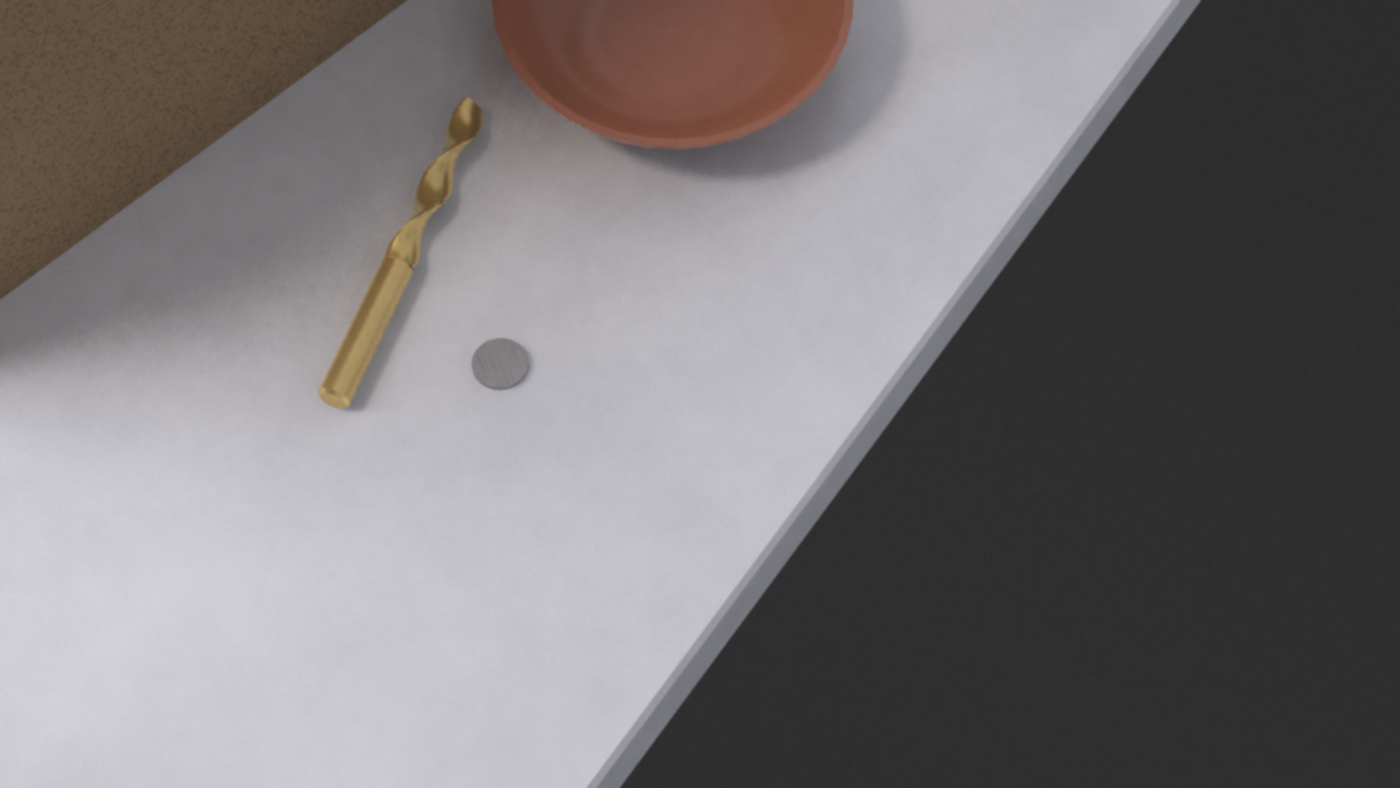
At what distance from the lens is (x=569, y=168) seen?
97.0 centimetres

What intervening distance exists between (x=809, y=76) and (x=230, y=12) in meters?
0.190

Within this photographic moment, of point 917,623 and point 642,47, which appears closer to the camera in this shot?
point 642,47

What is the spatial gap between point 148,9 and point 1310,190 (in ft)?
4.178

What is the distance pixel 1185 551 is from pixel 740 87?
3.205ft

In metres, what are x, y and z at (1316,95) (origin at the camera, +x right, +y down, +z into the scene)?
(0.435, -0.211, 2.059)

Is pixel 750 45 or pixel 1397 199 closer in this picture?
pixel 750 45

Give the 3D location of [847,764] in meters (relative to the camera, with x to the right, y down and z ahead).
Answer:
(0.092, 0.230, 1.815)

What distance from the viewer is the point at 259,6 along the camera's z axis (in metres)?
0.937

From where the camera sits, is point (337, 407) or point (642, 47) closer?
point (337, 407)

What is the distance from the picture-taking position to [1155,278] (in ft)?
6.515

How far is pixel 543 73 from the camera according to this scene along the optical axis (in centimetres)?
97.0

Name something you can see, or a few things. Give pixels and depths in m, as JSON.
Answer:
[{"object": "coin", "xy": [500, 364], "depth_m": 0.932}]

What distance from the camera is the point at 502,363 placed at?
93.3 cm

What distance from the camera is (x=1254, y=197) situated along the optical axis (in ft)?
6.621

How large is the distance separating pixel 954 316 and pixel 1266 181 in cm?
111.5

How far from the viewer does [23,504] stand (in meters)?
0.909

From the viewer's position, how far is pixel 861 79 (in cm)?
98.9
